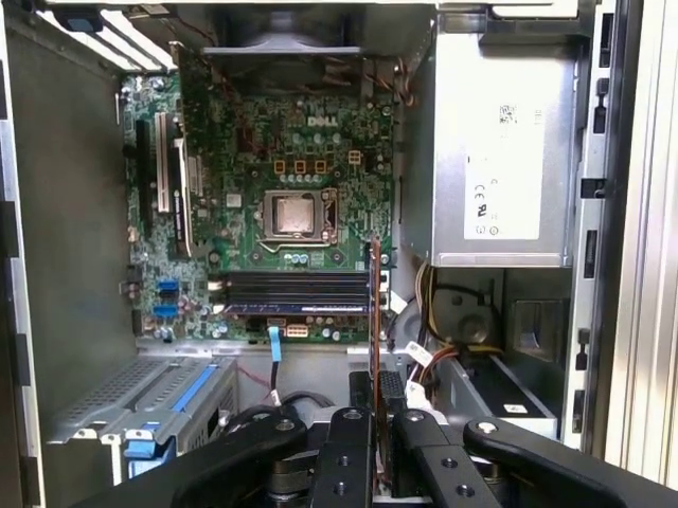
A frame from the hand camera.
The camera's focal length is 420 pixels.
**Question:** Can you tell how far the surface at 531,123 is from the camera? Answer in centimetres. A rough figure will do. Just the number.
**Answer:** 23

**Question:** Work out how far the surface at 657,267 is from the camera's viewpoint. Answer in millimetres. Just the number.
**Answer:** 222

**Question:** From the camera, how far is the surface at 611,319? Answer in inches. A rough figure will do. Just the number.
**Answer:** 9

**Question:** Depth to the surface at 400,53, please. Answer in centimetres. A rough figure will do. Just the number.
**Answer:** 29

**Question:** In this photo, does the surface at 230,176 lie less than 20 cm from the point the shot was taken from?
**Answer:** nope

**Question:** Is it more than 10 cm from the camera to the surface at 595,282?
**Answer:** yep

